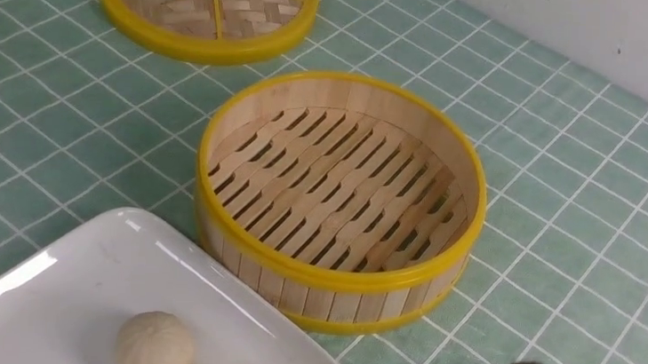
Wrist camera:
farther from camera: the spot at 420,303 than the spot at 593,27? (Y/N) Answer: N.
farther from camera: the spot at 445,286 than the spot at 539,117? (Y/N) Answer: N.
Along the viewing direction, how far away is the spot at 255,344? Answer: 56.1 centimeters or so.
